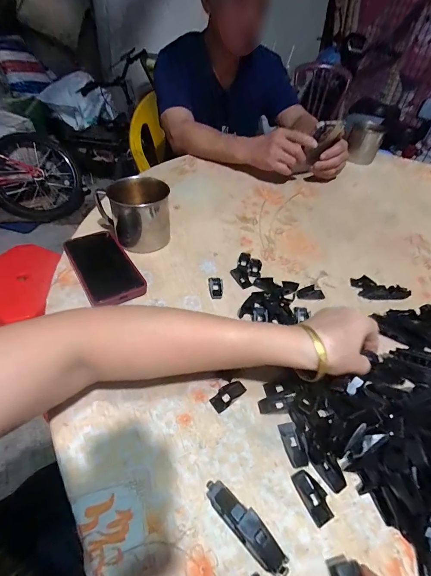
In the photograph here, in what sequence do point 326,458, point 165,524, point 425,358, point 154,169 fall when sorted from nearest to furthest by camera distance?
point 165,524 < point 326,458 < point 425,358 < point 154,169

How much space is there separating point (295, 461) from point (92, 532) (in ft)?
0.614

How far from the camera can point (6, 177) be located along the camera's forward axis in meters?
1.532

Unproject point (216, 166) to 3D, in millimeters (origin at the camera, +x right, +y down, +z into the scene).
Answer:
(3, -313, 767)

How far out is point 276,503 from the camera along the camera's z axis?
26.8cm

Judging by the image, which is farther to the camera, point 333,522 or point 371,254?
point 371,254

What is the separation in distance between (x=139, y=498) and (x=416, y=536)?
9.39 inches

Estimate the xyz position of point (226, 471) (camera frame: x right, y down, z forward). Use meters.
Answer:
(0.010, 0.174, 0.282)

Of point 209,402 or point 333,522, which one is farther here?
point 209,402

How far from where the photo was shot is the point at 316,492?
27.5 cm

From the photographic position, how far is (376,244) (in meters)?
0.576

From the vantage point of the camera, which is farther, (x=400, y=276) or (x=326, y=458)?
(x=400, y=276)

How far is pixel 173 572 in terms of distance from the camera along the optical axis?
0.231m

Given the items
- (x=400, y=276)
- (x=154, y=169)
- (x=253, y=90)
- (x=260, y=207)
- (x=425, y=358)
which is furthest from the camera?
(x=253, y=90)

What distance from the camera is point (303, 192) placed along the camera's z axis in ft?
2.334

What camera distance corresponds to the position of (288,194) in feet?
2.281

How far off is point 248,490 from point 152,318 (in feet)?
0.591

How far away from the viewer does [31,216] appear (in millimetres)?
1687

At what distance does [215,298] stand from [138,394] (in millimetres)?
169

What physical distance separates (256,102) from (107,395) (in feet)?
4.053

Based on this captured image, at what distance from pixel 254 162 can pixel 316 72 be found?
7.044ft

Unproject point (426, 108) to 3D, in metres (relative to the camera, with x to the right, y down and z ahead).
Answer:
(1.203, -1.023, 1.705)

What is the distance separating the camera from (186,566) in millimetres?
234
